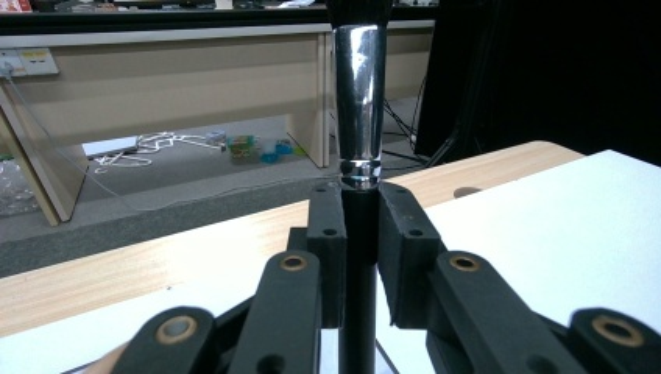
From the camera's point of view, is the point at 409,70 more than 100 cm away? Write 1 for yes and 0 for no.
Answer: 1
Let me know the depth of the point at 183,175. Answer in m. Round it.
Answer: About 1.78 m
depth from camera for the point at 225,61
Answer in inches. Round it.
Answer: About 53 in
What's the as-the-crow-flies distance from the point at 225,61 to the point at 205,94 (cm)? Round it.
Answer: About 16 cm
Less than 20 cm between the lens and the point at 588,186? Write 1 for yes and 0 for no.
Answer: 0
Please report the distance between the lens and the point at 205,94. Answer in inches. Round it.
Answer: About 54 in
